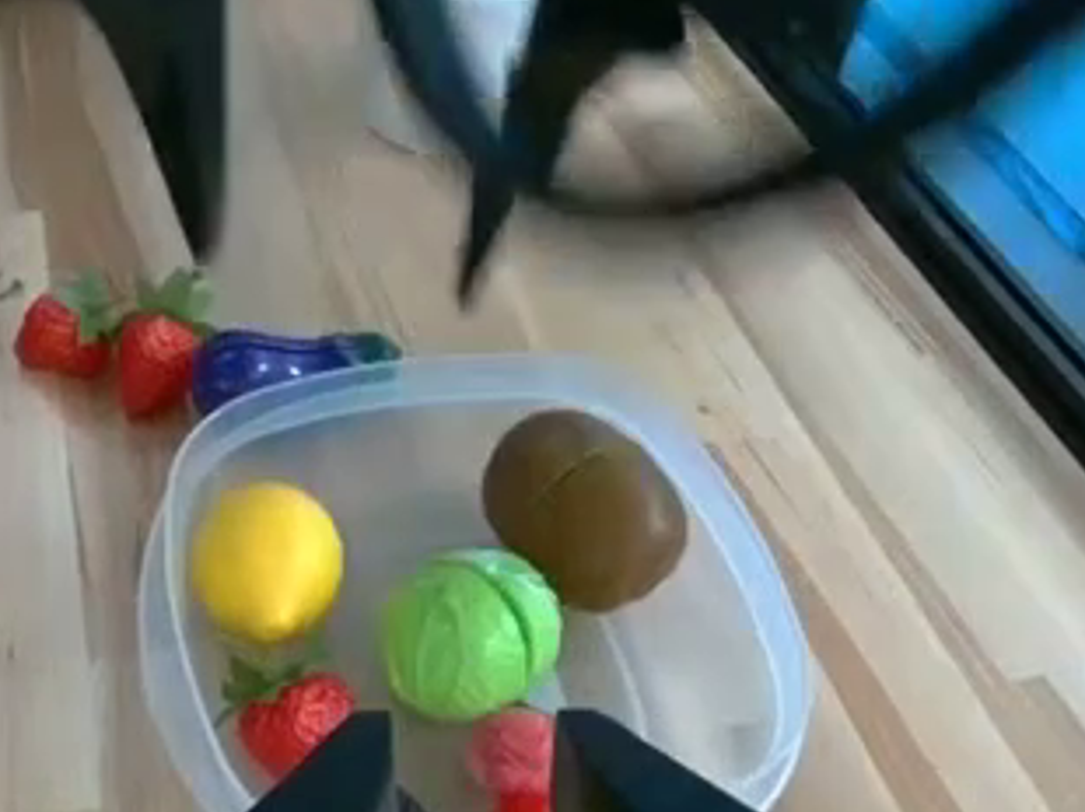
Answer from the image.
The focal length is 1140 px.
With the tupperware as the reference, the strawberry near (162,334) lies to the left in the picture.
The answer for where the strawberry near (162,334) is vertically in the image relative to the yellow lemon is up.
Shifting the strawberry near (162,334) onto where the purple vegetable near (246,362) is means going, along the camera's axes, 1.2 inches to the right, 0.4 inches down and 0.2 inches back.
